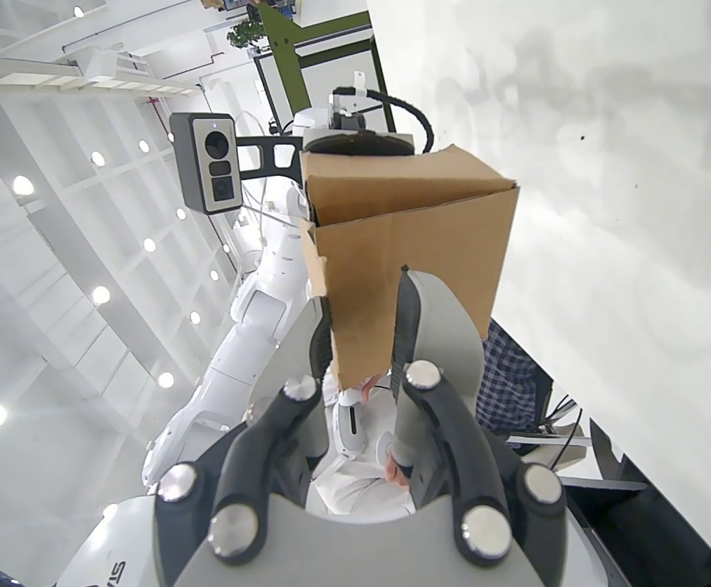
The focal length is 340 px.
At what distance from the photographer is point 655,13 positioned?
13.0 centimetres

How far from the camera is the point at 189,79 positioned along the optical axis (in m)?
5.845

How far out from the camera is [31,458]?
3.280 meters

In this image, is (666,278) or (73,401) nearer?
(666,278)

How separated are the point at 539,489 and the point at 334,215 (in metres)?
0.111

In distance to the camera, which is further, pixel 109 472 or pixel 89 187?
pixel 89 187

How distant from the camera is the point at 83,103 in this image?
474.7 centimetres

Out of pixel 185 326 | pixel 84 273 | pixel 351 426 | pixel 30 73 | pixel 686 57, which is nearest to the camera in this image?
pixel 686 57

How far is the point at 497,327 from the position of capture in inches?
25.85

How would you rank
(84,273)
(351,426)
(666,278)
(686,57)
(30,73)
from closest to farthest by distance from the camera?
(686,57) → (666,278) → (351,426) → (30,73) → (84,273)

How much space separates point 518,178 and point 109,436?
534.6 cm

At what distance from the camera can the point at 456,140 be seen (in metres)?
0.388

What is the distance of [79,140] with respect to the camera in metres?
4.551

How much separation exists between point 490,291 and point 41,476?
16.177 ft

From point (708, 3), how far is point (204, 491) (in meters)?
0.239

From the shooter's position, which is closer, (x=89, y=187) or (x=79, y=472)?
(x=79, y=472)

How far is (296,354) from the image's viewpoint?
99 mm

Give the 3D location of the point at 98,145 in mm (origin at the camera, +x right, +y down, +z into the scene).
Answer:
(-3762, -2151, 4866)

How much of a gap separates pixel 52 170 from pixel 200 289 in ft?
9.452

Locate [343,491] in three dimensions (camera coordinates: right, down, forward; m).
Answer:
(-0.032, 0.474, 0.792)

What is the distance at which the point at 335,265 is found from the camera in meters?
0.135

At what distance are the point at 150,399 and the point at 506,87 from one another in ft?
17.972

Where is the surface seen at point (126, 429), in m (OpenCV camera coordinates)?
(-2.870, 1.691, 4.174)
